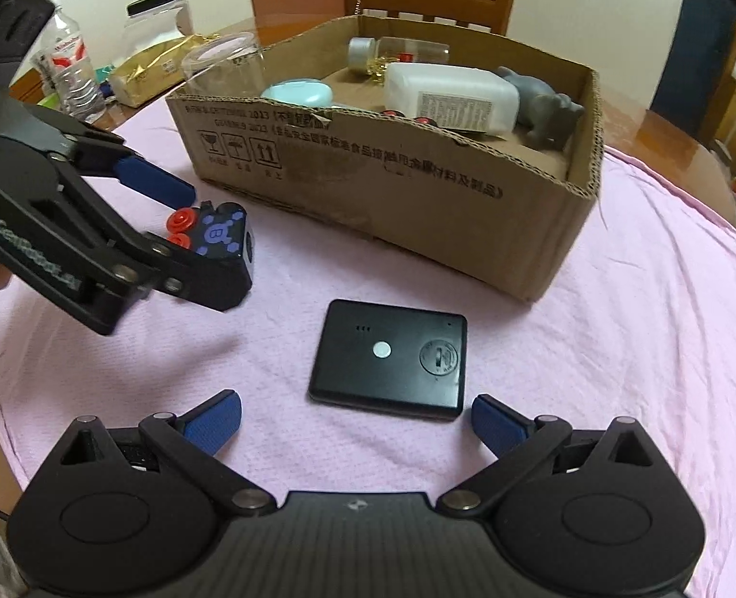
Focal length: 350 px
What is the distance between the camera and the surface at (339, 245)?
20 cm.

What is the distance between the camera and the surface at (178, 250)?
11 cm.

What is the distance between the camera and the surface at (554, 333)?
17 cm.

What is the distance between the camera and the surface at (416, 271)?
19 cm.

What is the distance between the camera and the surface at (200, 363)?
16 cm.

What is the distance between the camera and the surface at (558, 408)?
15 cm.

